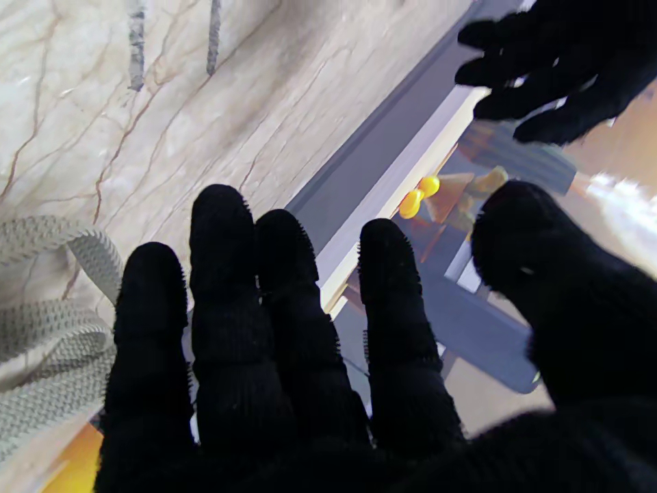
Prompt: Okay, point [153, 278] versus point [575, 38]: which one's closer to the camera? Tell me briefly.
Response: point [153, 278]

Prompt: Camera distance of point [182, 187]? Roughly is fine. Tell me briefly.
Response: The camera is 28 cm from point [182, 187].

Prompt: Hey, which is nearer the camera, point [68, 238] or point [210, 173]? Tell me briefly.
Response: The nearer one is point [68, 238].

Prompt: Tell me how far into the scene point [224, 70] sits, measured from the camera. Roughly is fine. Tell me briefly.
Response: I'd say 24 cm.

